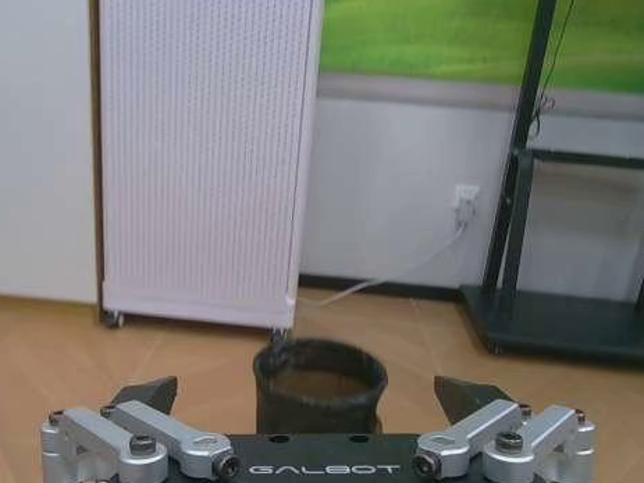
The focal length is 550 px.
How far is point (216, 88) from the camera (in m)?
1.397
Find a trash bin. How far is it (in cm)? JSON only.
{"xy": [319, 387], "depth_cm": 108.5}
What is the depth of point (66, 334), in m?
1.561
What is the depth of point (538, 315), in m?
1.758
